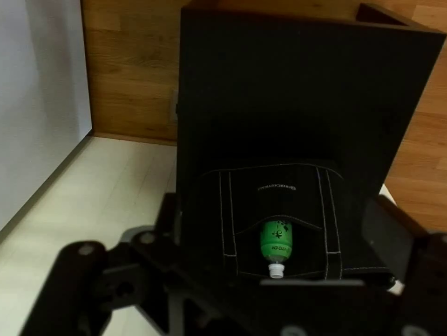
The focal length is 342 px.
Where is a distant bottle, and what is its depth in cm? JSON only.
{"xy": [276, 242], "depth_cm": 68.0}
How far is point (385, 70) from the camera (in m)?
0.73
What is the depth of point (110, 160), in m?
1.31
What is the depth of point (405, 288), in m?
0.09
